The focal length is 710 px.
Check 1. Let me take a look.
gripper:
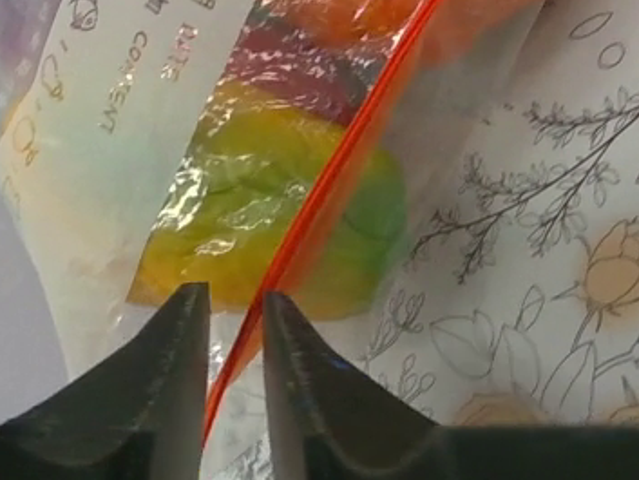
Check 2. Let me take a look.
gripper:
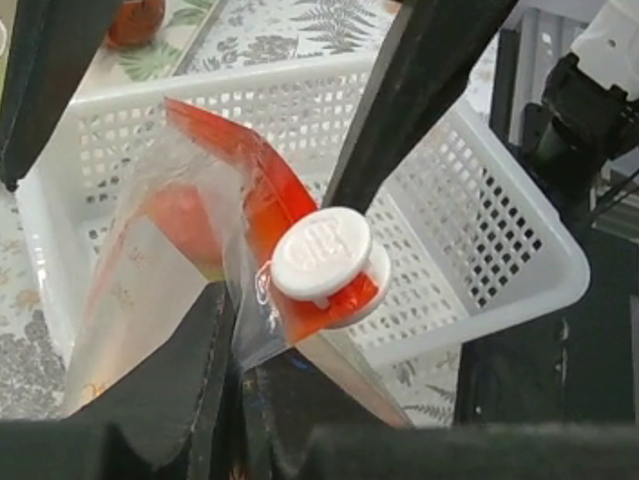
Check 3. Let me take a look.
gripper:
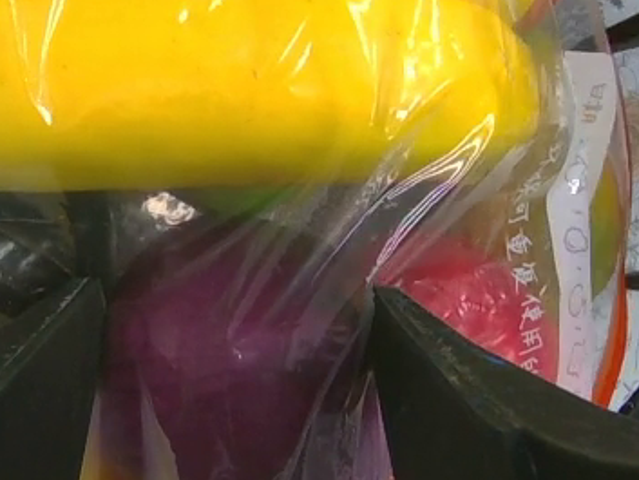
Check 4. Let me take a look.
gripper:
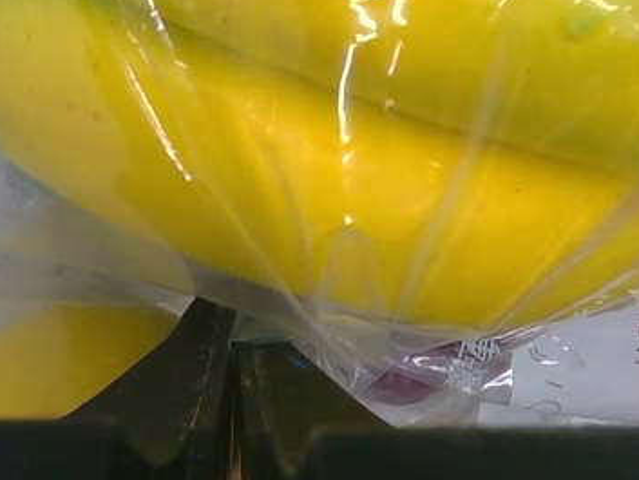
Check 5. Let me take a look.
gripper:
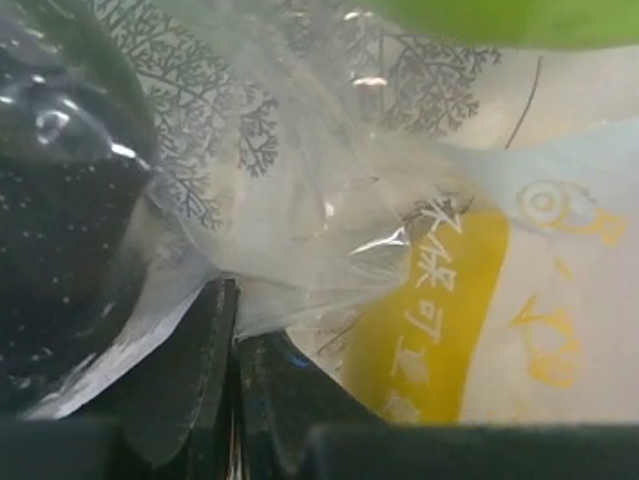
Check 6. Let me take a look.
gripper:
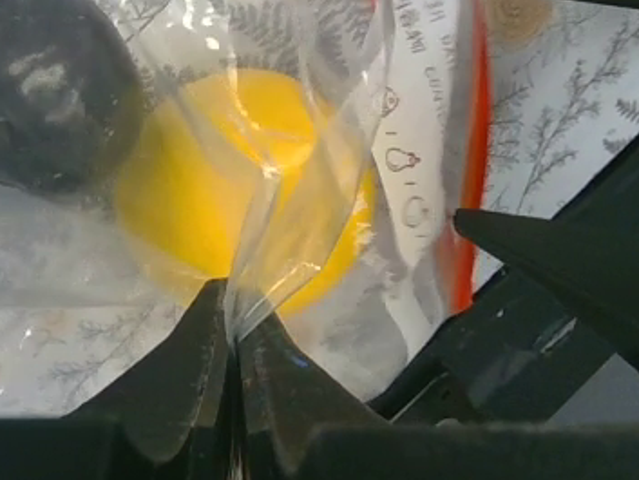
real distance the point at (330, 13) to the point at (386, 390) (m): 0.19
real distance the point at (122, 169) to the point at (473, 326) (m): 0.22
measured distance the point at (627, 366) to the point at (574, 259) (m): 0.25
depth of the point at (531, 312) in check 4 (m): 0.11
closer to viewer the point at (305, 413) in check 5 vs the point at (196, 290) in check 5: point at (305, 413) in check 5
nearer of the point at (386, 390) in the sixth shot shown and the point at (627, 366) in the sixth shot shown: point at (386, 390) in the sixth shot shown
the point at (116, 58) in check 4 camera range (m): 0.09
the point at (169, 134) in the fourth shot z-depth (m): 0.09
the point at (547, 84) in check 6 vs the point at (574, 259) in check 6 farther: point at (547, 84) in check 6
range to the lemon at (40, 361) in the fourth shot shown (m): 0.18
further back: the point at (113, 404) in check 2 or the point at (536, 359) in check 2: point at (536, 359) in check 2
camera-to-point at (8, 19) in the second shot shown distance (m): 0.60
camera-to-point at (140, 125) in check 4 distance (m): 0.09
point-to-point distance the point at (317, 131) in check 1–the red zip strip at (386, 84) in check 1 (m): 0.02
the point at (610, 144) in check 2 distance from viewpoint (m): 0.61
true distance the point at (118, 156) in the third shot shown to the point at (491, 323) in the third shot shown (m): 0.08
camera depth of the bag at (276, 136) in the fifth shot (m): 0.13
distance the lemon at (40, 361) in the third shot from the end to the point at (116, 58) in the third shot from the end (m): 0.11
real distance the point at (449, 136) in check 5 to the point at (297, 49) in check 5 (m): 0.04
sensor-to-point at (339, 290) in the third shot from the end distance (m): 0.10
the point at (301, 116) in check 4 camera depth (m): 0.09
